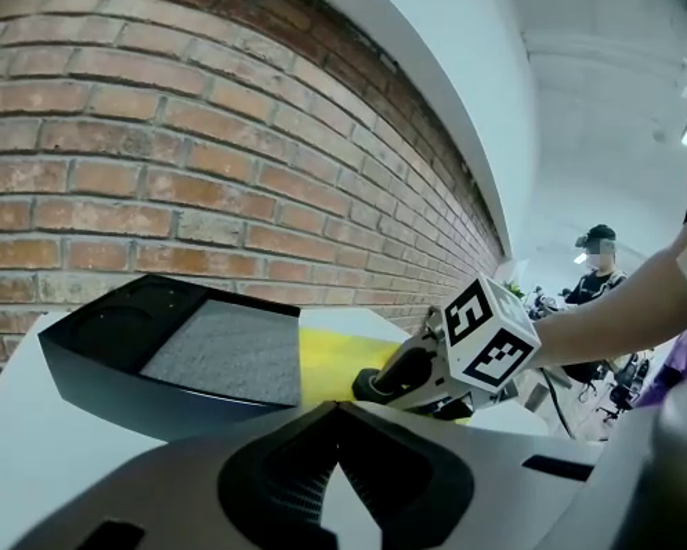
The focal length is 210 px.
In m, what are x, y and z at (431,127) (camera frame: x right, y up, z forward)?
(0.298, 0.503, 0.619)

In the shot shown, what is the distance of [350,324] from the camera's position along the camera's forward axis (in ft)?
1.711

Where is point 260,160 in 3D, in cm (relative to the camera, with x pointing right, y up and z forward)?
(-14.5, 20.8, 34.2)

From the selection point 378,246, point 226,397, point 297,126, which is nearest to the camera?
point 226,397

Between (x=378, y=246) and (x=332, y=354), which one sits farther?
(x=378, y=246)

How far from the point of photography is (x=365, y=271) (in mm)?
635

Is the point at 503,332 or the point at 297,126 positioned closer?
the point at 503,332

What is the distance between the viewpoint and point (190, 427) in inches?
4.57

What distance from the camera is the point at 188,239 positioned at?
11.89 inches

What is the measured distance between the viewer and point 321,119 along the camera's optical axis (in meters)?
0.386

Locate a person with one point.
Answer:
[596,260]

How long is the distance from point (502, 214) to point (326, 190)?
4.052 ft

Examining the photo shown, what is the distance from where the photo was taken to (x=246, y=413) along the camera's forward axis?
122 millimetres

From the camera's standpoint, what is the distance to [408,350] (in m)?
0.256

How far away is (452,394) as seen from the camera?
0.171m

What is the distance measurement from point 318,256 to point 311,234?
0.058 metres

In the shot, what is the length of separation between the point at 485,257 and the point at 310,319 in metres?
1.799

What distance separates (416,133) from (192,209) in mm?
644
